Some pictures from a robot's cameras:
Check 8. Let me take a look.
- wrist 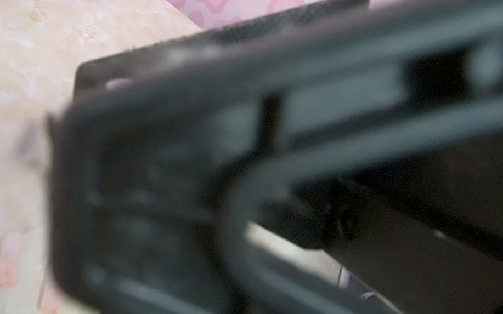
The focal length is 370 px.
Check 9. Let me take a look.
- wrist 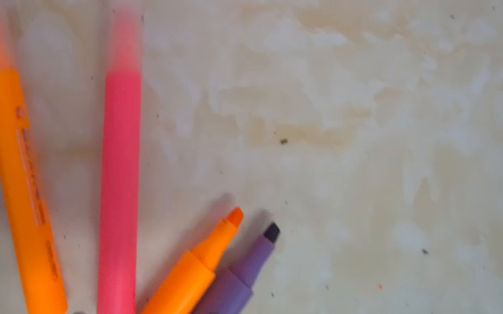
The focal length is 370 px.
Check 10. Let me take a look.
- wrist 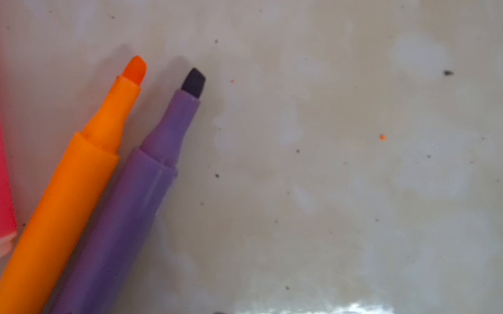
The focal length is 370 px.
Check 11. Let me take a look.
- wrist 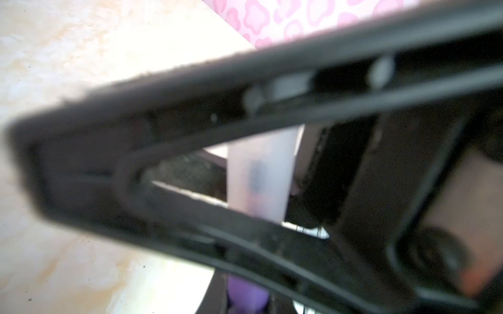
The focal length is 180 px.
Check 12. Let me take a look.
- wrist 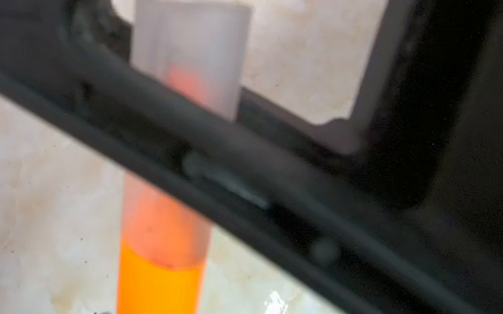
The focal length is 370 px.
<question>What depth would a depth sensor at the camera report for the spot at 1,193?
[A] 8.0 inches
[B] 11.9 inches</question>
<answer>A</answer>
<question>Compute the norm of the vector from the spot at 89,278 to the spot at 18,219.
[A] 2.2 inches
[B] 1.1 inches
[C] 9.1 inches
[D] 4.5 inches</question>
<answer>A</answer>
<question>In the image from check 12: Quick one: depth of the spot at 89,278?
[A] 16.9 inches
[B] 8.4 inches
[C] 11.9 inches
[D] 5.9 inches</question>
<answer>B</answer>
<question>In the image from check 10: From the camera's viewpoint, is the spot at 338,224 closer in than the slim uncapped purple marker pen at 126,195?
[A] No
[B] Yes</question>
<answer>A</answer>
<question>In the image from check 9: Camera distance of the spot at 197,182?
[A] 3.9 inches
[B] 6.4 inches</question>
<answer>B</answer>
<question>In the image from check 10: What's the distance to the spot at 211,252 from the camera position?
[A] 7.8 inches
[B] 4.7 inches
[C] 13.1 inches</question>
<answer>B</answer>
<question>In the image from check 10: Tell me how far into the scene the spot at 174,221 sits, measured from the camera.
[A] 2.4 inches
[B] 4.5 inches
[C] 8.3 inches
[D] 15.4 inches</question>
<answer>B</answer>
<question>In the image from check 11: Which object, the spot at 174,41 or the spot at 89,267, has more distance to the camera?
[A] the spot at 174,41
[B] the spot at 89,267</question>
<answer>A</answer>
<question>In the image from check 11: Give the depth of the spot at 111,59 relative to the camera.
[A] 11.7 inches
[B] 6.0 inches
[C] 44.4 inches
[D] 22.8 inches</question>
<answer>A</answer>
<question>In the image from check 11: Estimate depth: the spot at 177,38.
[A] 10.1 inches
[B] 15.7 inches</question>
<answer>B</answer>
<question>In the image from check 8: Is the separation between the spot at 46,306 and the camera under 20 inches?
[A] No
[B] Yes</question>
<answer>B</answer>
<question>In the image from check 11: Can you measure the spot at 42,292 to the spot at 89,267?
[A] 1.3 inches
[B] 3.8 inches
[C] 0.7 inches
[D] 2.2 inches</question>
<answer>A</answer>
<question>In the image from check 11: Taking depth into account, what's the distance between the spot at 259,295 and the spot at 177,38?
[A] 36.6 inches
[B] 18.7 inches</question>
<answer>B</answer>
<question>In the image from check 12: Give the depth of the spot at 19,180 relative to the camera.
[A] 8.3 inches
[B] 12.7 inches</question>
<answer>A</answer>
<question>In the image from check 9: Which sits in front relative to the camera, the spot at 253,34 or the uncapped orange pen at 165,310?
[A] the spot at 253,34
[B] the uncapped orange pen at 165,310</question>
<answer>B</answer>
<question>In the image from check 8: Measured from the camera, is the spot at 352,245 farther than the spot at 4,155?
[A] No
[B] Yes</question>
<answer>A</answer>
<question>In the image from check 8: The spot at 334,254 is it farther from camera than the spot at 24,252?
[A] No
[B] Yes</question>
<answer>A</answer>
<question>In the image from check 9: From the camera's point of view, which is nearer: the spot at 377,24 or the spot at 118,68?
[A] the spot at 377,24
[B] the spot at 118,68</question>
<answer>B</answer>
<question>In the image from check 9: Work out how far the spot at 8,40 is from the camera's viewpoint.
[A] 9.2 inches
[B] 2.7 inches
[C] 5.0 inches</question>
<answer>C</answer>
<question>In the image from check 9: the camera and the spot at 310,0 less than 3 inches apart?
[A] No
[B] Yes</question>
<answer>A</answer>
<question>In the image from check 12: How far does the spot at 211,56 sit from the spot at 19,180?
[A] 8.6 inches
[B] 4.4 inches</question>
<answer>A</answer>
